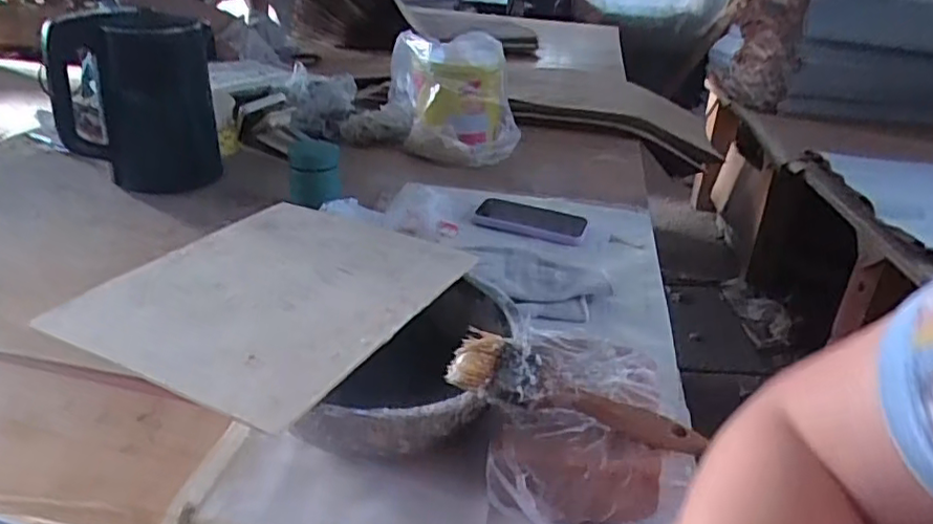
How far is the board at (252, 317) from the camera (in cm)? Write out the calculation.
Endpoints: (32, 325), (475, 261)
Real size ≈ 37.2 cm
Size in pixels = √((475 - 32)² + (325 - 261)²) = 448 px
Focal length ≈ 640 px
Distance = focal length · real size / size in pixels = 640 · 37.2 / 448 = 53.1 cm
